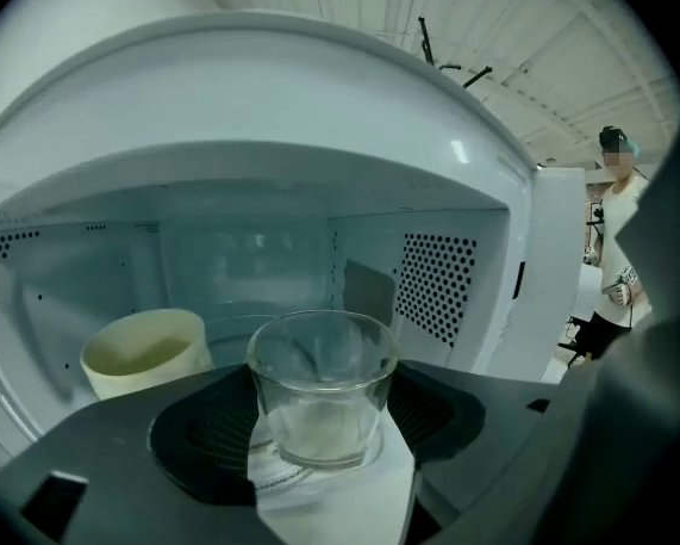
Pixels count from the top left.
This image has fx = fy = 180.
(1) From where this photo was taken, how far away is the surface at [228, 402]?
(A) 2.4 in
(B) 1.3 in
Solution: (A) 2.4 in
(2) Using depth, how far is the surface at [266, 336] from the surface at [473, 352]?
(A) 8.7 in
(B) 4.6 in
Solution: (B) 4.6 in
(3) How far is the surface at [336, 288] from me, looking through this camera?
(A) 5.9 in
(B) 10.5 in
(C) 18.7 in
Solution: (B) 10.5 in
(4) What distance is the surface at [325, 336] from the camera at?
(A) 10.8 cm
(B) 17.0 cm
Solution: (A) 10.8 cm
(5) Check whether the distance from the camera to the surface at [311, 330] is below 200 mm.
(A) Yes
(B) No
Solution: (A) Yes
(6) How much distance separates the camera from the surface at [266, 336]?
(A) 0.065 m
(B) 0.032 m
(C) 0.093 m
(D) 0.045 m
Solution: (C) 0.093 m
